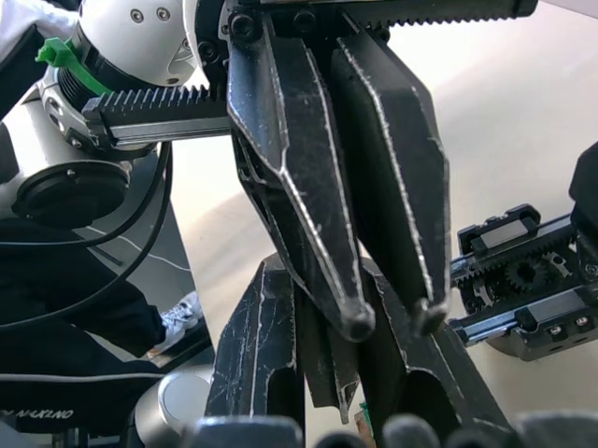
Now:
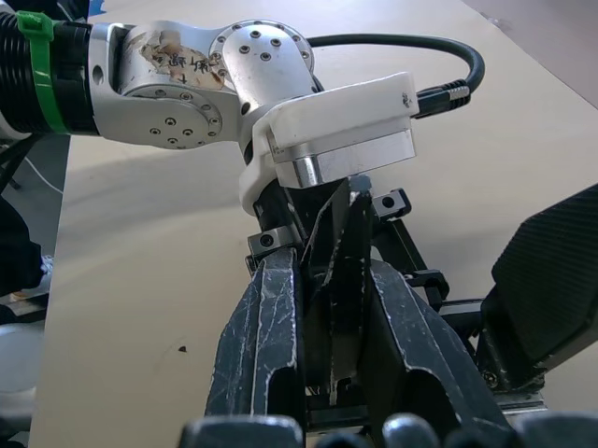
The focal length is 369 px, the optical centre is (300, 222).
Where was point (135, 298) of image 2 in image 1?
hidden
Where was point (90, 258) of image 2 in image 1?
[240, 297]
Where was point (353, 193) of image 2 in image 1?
moved
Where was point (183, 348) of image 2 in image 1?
hidden
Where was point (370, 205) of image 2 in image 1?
moved
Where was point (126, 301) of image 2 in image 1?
hidden
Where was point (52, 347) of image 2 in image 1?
hidden
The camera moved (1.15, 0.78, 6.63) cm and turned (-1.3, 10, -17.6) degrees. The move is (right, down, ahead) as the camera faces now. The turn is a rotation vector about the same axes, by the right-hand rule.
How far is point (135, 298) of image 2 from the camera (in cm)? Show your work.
Match in image 1: hidden, so can't triangulate
Depth ≈ 19.8 cm
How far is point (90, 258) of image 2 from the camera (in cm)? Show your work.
Match in image 1: (240, 297)
Lens distortion: small
With the camera's turn undone = (240, 297) rotated by (1.3, -10, 17.6) degrees = (153, 259)
Disparity in x = 153 - 90 = 63 px
Pixels from centre = 153 - 300 = -147 px
Depth = (focal length × move right - pixels from centre × move ahead) / disparity = (369 × 1.15 - (-147) × 6.63) / 63 = (424.35 - (-974.61)) / 63 = 1398.96 / 63 = 22.2 cm
